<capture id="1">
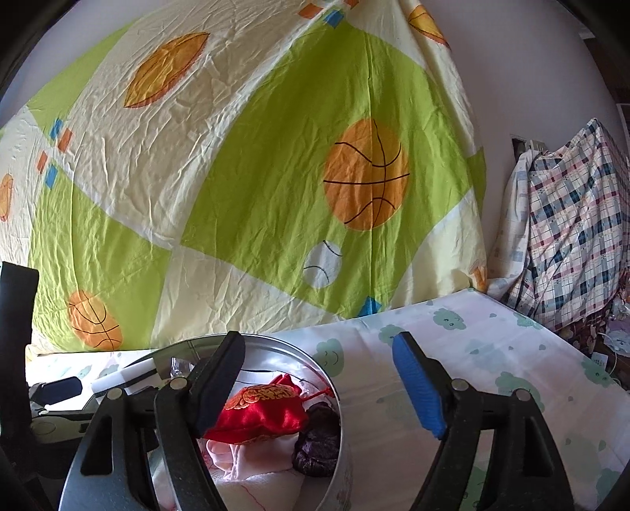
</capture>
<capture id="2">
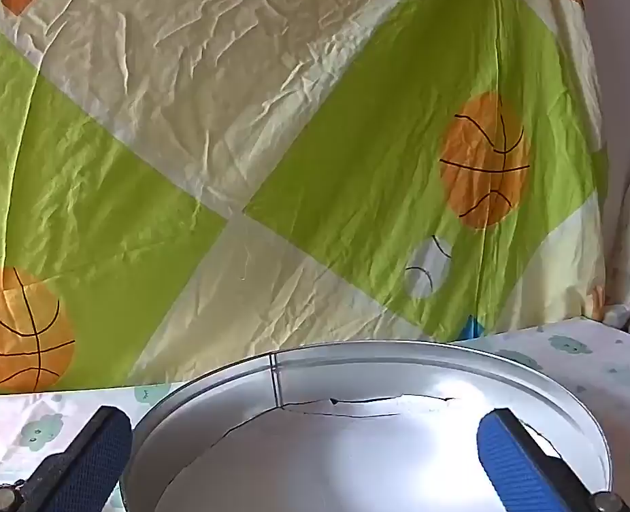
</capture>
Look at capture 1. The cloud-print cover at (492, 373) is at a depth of 20.0 cm.
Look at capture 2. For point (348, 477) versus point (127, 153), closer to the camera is point (348, 477).
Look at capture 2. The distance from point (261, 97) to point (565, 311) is 48.5 cm.
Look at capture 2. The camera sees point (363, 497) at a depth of 23.1 cm.
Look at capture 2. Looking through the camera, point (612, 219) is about 55.2 cm away.
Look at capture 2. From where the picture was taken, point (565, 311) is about 51.6 cm away.
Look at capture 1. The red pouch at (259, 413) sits 12.5 cm from the camera.
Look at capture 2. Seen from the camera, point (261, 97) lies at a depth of 37.8 cm.
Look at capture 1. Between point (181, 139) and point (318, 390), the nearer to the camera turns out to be point (318, 390).
